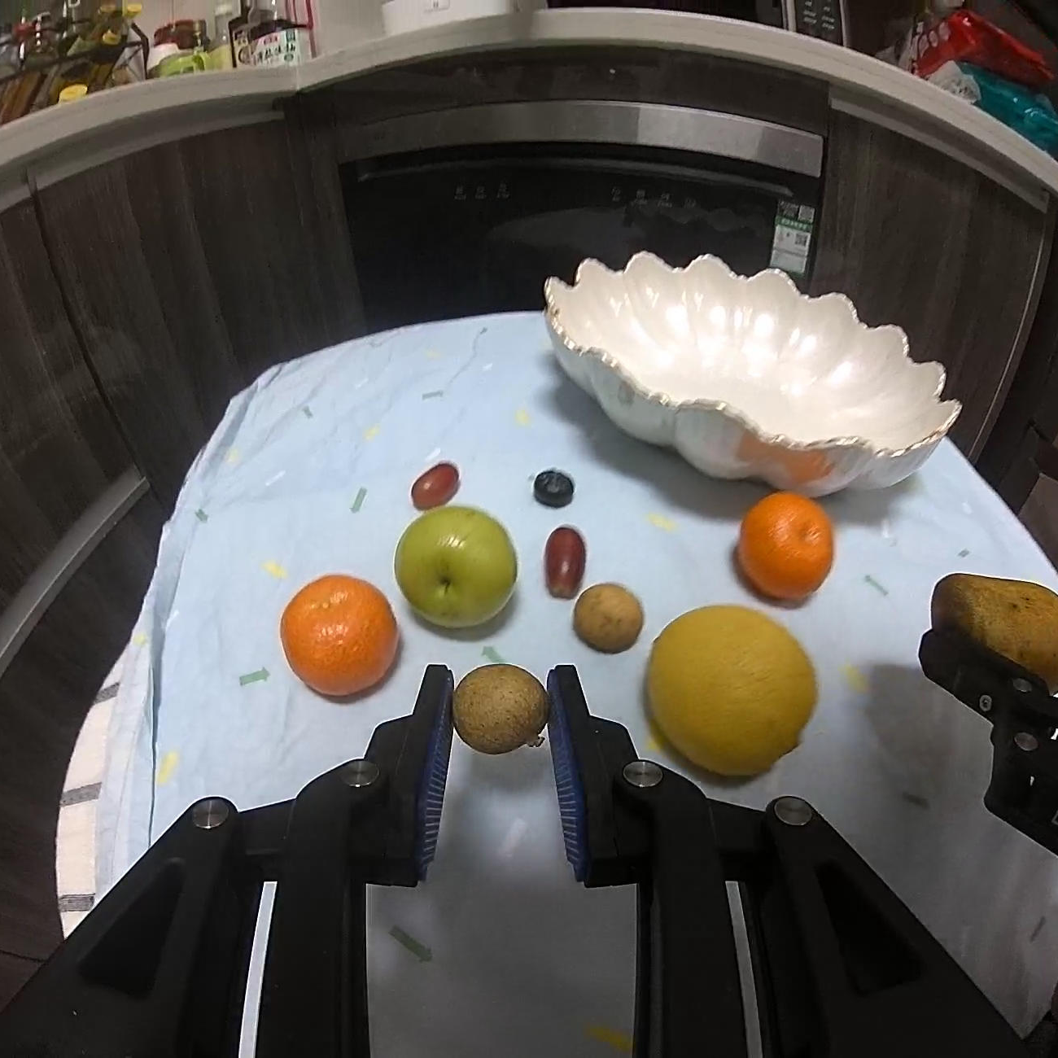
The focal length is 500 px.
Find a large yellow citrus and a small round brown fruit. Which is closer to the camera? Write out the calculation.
Large yellow citrus: at (729, 681), depth ≈ 13.0 cm
Small round brown fruit: at (607, 611), depth ≈ 18.4 cm
Compare the depths: 13.0 < 18.4
Closer: large yellow citrus
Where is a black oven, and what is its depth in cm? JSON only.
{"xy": [466, 203], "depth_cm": 49.6}
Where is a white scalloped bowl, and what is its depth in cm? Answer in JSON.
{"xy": [765, 380], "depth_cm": 32.9}
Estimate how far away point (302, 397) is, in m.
0.342
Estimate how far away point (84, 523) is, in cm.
36.3
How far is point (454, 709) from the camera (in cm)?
10.7
